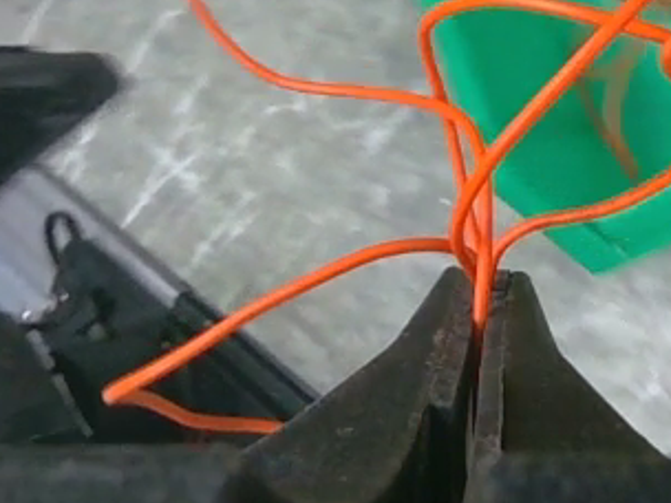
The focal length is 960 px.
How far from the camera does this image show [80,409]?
47.5cm

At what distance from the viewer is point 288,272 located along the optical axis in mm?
483

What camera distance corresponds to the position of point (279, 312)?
1.603ft

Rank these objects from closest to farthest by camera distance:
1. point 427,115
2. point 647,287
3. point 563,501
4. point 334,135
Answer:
point 563,501, point 647,287, point 427,115, point 334,135

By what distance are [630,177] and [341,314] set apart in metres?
0.16

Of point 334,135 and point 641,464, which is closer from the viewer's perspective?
point 641,464

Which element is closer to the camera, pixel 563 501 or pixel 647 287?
pixel 563 501

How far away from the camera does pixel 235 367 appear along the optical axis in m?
0.50

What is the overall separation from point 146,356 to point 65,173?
136 mm

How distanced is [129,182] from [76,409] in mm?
136

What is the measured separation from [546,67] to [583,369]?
0.12m

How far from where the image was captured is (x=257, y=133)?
487mm

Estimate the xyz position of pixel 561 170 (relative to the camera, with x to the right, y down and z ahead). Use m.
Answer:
(0.080, -0.028, 0.331)

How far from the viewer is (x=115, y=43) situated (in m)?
0.55

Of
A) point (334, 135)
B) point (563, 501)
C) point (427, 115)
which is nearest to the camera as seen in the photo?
point (563, 501)

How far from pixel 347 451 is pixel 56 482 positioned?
0.151 feet

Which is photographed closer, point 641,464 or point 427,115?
point 641,464

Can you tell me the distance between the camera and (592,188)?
340mm

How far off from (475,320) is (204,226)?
0.41m

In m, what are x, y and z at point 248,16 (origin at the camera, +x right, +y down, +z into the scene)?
(-0.042, -0.117, 0.482)

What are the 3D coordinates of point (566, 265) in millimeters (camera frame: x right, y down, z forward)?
(94, 6, 383)

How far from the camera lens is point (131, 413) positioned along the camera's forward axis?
19.39 inches

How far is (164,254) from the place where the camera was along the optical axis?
540mm
